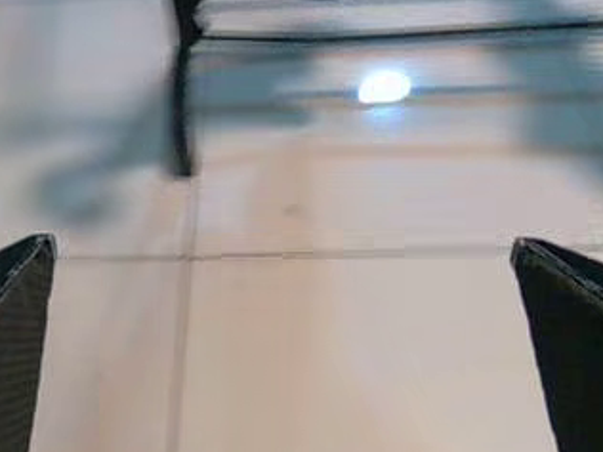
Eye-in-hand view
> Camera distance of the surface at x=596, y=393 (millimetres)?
95 mm
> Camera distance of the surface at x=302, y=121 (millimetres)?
1144 mm
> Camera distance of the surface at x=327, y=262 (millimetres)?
1013 mm
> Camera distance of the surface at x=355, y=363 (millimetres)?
935 mm
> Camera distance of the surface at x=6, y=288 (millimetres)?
90 mm
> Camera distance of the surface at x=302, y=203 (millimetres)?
1069 mm
